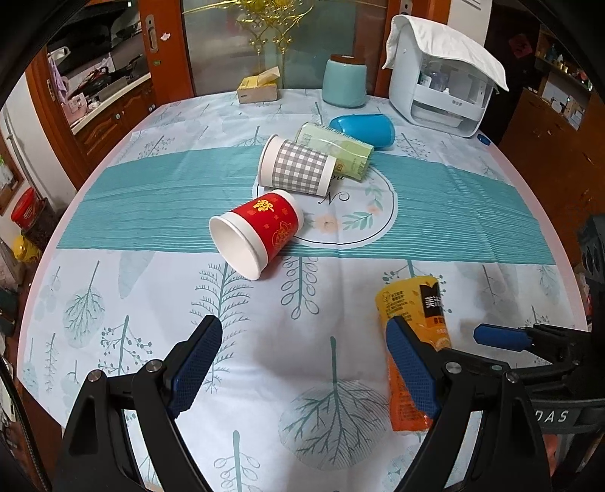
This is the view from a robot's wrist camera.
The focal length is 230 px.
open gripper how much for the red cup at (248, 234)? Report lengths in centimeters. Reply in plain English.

The physical width of the red cup at (248, 234) comes out to 5.9 cm.

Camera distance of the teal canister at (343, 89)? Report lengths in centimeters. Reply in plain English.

The depth of the teal canister at (343, 89) is 45.2 cm.

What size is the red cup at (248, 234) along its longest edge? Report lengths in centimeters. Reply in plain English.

Taking its longest dimension, the red cup at (248, 234) measures about 9.6 cm.

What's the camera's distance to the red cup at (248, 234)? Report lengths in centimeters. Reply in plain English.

From the viewpoint of this photo, the red cup at (248, 234) is 19.1 cm away.

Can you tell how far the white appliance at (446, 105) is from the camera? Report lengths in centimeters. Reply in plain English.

The white appliance at (446, 105) lies at roughly 38.9 cm from the camera.

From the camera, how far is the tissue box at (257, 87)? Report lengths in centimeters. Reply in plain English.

The camera sees the tissue box at (257, 87) at a depth of 46.9 cm.

